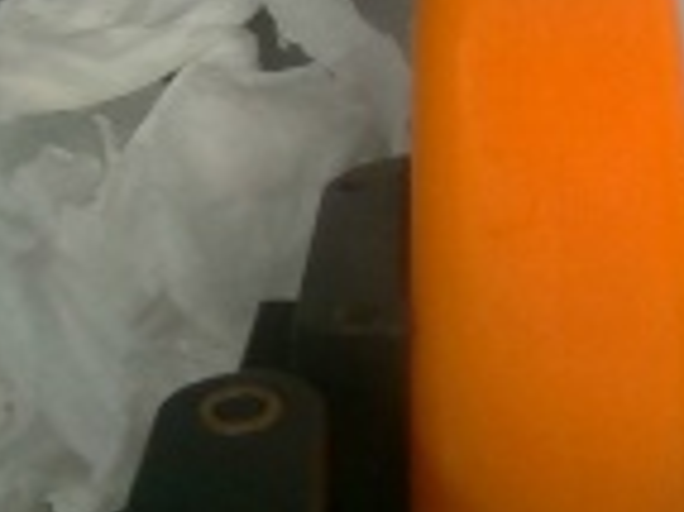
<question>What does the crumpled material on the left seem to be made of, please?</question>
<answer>It seems to be made of thin, soft plastic or a tissue-like material.</answer>
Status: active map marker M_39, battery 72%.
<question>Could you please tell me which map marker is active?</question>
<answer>The marker is M_39.</answer>
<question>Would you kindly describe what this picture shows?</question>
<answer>The picture is a blurry close-up of a smooth, bright orange object on the right, dark rounded parts beside it that probably belong to the gripper, and crumpled whitish material behind them on the left.</answer>
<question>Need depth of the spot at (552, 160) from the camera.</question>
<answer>3.1 in.</answer>
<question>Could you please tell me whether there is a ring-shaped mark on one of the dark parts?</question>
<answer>Yes, one of the dark parts has a ring-shaped mark near its rounded top.</answer>
